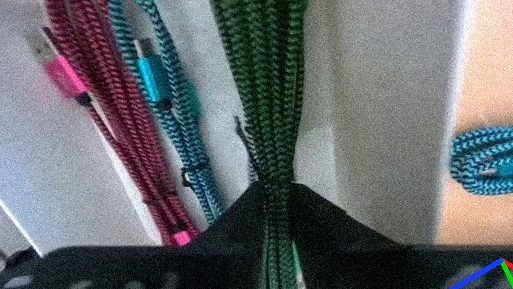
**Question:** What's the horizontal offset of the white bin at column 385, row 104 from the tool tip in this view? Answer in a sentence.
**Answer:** The TCP must translate sideways to align with the white bin at column 385, row 104, by 5.1 cm to the right.

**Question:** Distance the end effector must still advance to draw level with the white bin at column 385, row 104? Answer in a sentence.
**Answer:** The axial distance from the jaws to the white bin at column 385, row 104 is 2.5 cm.

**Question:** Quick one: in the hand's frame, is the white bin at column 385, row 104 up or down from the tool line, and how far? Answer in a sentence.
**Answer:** In tool coordinates, the vertical delta from the gripper's pointing axis to the white bin at column 385, row 104 is 3.1 cm up.

